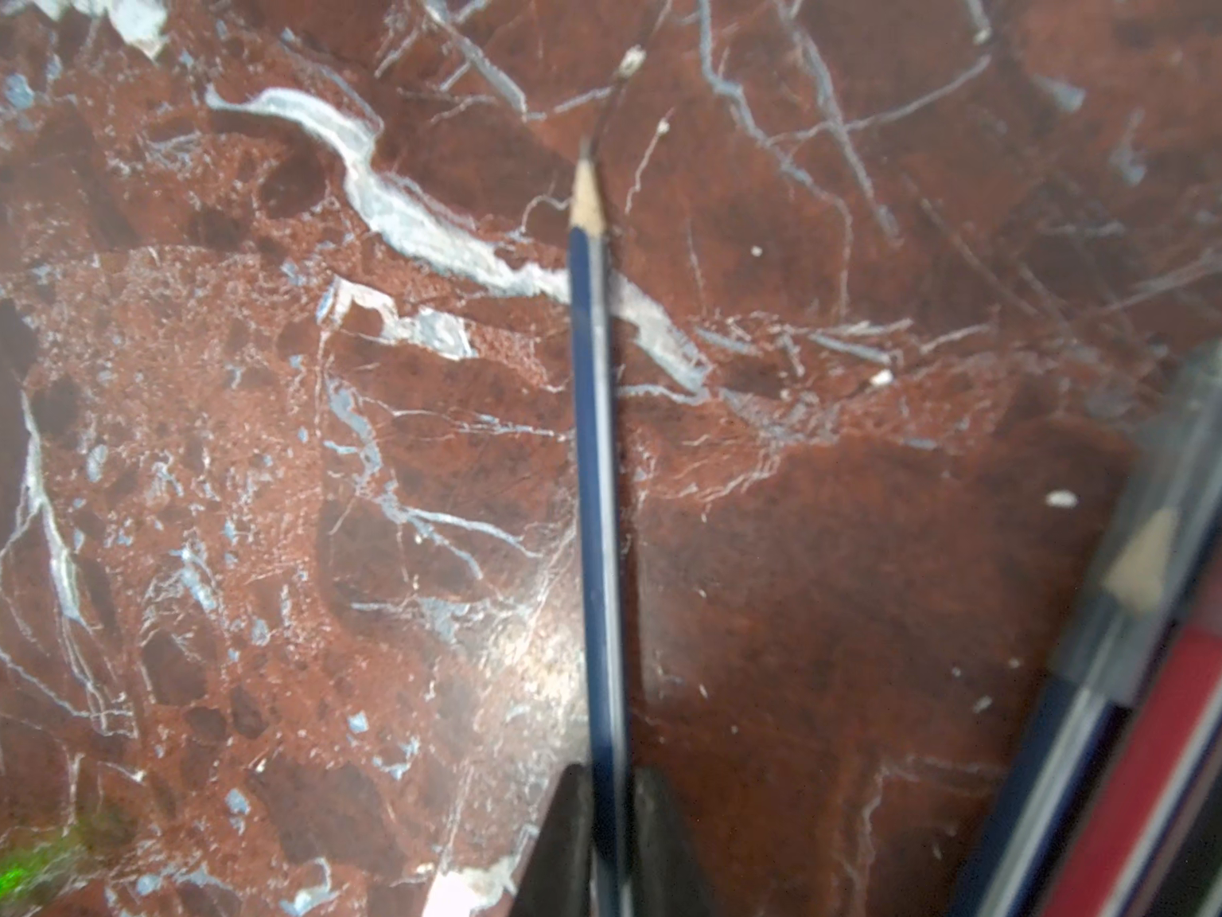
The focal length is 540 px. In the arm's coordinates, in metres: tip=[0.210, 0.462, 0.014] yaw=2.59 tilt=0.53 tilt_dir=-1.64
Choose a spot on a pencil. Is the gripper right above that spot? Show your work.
Pencil: at (586, 220)
Going straight down, the gripper lands at: (613, 788)
Gap right in the image ≈ -0.005 m
Gap up in the image ≈ 0.094 m
Image right, in the arm's axes = (cos(yaw), sin(yaw)) = (cos(2.59), sin(2.59)) = (-0.852, 0.524)
Image up, in the arm's axes = (-sin(yaw), cos(yaw)) = (-0.524, -0.852)
Move = gap right × image right + gap up × image up = -0.005 × (-0.852, 0.524) + 0.094 × (-0.524, -0.852) = (-0.045, -0.083) m
Goal = tip + move = (0.210, 0.462) + (-0.045, -0.083) = (0.165, 0.379) m
Length of the move = √((-0.045)² + (-0.083)²) = 0.094 m
Lined up (within 0.02 m)? 0.094 ≥ 0.02, so no
